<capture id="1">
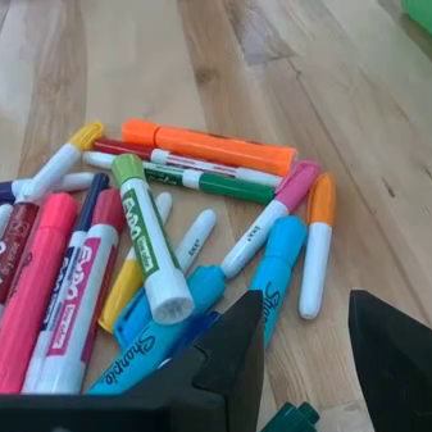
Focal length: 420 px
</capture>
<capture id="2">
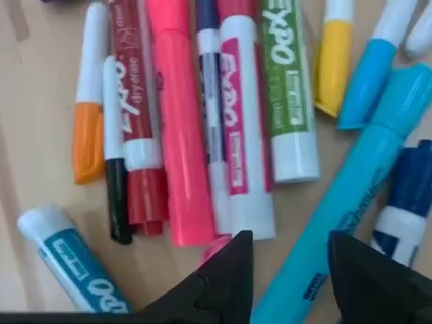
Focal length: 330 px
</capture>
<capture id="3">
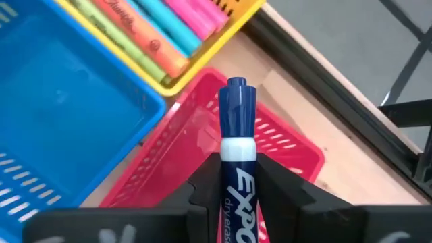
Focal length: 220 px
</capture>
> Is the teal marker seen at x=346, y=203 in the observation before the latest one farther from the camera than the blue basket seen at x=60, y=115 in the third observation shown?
Nope.
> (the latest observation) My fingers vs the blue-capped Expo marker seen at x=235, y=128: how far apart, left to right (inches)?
0.1 in to the left.
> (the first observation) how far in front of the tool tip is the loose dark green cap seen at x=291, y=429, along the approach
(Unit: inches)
~1.0 in.
